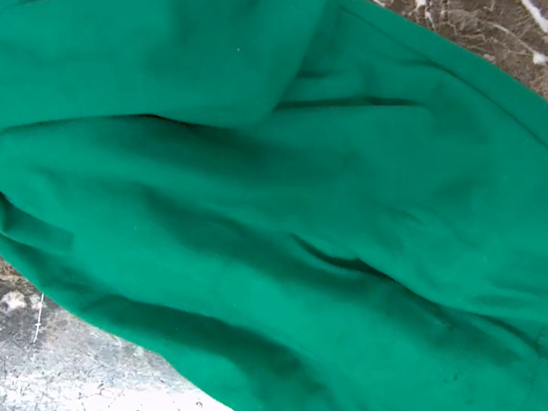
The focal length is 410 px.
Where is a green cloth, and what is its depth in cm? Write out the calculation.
Pixel: (494, 245)
Endpoints: (148, 347), (431, 31)
Span in pixels = √((431 - 148)² + (347 - 31)²) = 424 px
Actual span ≈ 23.4 cm
Depth = focal length · actual span / span in pixels = 410 · 23.4 / 424 = 22.6 cm
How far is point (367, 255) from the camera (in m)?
0.235
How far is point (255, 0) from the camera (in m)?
0.217
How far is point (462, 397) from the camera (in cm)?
23.7
